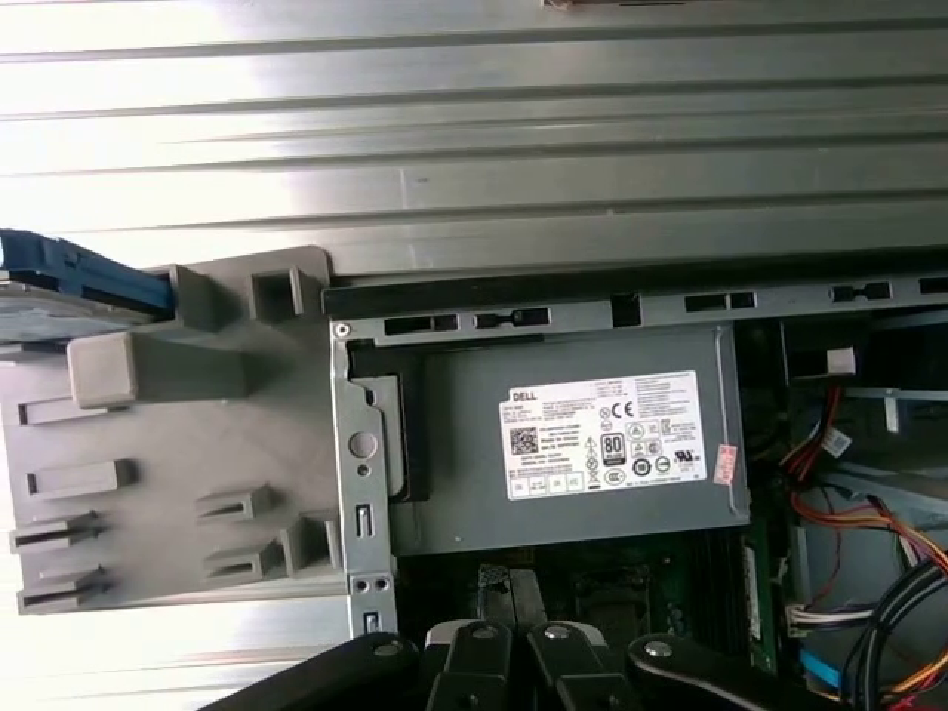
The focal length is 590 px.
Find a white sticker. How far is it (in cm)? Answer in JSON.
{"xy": [616, 433], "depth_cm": 22.4}
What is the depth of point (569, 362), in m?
0.224
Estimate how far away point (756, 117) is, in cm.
38.9
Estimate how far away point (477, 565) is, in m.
0.354
